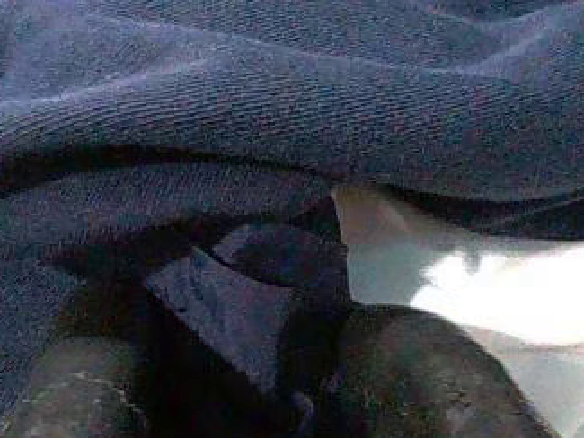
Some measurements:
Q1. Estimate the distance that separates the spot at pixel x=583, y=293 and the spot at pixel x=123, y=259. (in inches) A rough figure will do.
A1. 3 inches

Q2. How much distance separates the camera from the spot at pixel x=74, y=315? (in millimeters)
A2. 81 millimeters

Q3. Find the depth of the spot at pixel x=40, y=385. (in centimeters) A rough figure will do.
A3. 7 centimeters

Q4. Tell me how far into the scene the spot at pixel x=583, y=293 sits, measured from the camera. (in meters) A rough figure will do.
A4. 0.13 meters

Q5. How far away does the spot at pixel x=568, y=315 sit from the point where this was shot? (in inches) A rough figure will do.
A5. 5 inches

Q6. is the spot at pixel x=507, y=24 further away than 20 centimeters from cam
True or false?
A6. false

